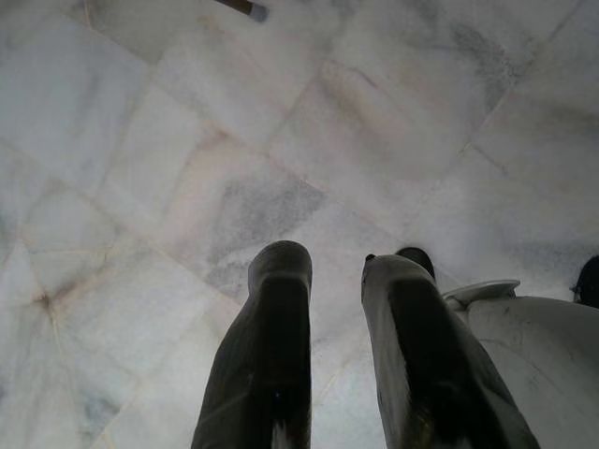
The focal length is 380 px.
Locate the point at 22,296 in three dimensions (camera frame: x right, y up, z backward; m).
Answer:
(-0.570, -0.147, -0.760)

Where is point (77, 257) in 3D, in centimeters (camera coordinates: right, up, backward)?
(-44.4, -6.6, -73.6)

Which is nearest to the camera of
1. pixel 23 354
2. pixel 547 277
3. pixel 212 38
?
pixel 547 277

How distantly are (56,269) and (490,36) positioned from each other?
89.8 cm

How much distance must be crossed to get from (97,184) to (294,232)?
1.327 feet

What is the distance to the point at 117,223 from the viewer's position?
72.0 cm

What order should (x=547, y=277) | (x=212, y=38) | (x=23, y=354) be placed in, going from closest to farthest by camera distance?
(x=547, y=277) < (x=212, y=38) < (x=23, y=354)

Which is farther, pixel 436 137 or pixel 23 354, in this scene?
pixel 23 354

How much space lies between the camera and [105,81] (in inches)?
29.03

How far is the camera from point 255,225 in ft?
2.19

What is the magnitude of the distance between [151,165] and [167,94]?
0.14 m

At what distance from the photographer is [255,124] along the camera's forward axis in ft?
2.19

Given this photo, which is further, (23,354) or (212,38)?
(23,354)

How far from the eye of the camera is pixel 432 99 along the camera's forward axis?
61.3 centimetres

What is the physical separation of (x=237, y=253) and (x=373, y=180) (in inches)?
10.66

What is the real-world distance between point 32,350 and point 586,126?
1.08m

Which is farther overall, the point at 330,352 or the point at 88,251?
the point at 88,251

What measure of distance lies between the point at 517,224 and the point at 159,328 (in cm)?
64.7

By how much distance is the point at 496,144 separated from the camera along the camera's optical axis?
59.5cm

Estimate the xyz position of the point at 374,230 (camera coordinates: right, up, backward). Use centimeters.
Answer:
(12.1, -1.1, -62.7)

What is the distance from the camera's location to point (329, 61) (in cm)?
64.5

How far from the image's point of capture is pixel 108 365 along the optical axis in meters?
0.72

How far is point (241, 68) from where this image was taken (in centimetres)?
67.5
